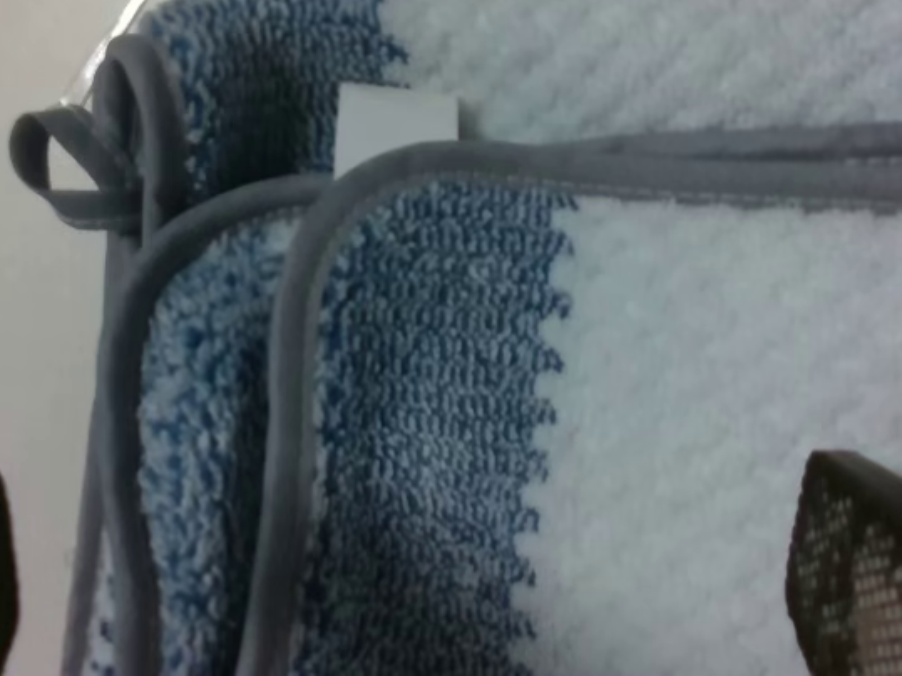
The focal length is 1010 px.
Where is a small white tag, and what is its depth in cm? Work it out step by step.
Position in the image: (379, 119)
Edges: (337, 129), (457, 129)
Size in pixels = 457 − 337 = 120 px
Real size ≈ 2.1 cm
Distance = focal length × real size ÷ size in pixels = 1010 × 2.1 ÷ 120 = 17.7 cm
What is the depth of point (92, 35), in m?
0.23
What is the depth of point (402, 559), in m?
0.17
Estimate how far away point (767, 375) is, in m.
0.16
